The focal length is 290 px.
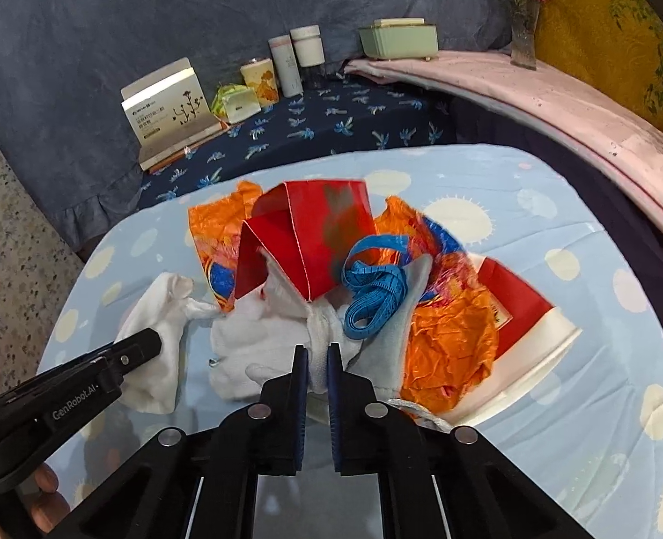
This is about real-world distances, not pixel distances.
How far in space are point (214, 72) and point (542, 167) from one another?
0.782m

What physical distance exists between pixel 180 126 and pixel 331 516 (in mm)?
810

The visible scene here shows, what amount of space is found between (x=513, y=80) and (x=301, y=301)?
711mm

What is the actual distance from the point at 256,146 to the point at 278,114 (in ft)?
0.597

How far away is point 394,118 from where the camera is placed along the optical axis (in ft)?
1.775

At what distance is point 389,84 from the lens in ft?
2.145

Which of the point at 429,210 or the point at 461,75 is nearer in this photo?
the point at 429,210

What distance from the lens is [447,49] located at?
28.88 inches

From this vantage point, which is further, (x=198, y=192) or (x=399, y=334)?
(x=198, y=192)

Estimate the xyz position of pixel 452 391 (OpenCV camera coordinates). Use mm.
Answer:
(55, 54, 114)

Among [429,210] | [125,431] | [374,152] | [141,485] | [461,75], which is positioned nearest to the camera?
[141,485]

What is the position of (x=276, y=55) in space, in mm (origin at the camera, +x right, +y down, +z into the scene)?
(-143, -589, 625)

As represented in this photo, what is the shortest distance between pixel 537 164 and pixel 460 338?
0.311 metres

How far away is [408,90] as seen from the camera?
61.7 centimetres

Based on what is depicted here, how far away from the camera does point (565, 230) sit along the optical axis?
203 mm

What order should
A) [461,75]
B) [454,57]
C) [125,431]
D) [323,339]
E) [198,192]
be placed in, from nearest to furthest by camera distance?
[323,339] → [125,431] → [198,192] → [461,75] → [454,57]

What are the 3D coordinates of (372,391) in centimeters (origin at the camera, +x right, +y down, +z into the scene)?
(1.4, 4.0, 8.8)

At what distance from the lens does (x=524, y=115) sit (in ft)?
1.100

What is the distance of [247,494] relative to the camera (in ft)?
0.151

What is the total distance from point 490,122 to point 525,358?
0.630 m

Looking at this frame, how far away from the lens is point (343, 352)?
128mm

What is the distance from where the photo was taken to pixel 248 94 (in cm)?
61.8

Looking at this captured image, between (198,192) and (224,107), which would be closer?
(198,192)
